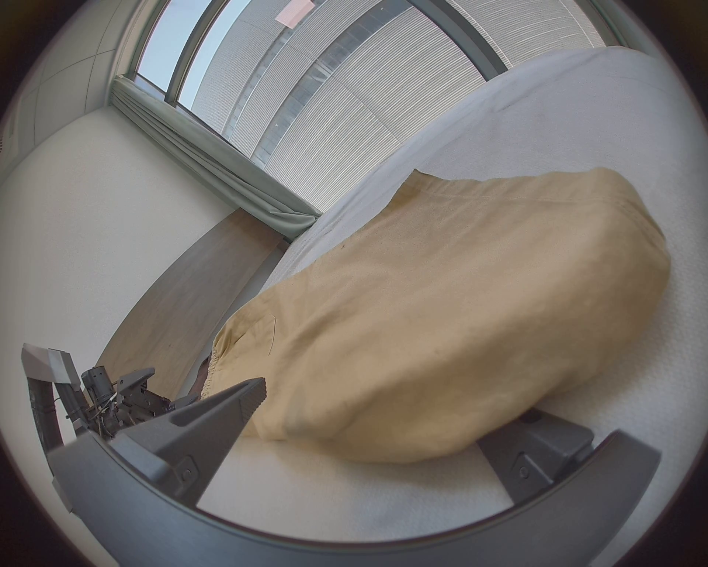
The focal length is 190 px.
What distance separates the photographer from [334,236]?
1.335 ft

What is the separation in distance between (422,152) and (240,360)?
20.29 inches

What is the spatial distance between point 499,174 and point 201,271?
1175 mm

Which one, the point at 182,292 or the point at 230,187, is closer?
the point at 182,292

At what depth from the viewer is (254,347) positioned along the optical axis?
24.9 cm

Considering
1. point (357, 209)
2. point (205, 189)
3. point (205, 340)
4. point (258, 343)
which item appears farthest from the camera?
point (205, 189)

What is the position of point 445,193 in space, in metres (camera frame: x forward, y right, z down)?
(0.153, 0.085, -0.083)

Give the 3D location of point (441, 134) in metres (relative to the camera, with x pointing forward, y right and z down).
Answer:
(0.324, 0.192, -0.323)

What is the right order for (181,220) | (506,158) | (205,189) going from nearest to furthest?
1. (506,158)
2. (181,220)
3. (205,189)

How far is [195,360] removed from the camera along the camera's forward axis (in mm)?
670

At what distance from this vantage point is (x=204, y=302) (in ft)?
2.636

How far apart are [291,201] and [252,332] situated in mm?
1031

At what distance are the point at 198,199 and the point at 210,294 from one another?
69.0 cm

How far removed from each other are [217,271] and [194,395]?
2.460ft

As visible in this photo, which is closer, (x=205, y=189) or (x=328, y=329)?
(x=328, y=329)

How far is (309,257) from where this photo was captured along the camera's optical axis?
461 millimetres

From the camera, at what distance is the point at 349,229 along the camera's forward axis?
344mm

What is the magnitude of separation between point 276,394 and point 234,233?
4.072 feet

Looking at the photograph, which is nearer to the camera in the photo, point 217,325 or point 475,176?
point 475,176

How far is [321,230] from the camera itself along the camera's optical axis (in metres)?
0.610

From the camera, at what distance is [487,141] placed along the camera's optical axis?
0.163m

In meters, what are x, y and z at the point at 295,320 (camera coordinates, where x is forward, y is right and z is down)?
(0.206, -0.063, 0.040)

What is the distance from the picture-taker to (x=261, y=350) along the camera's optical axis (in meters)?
0.228
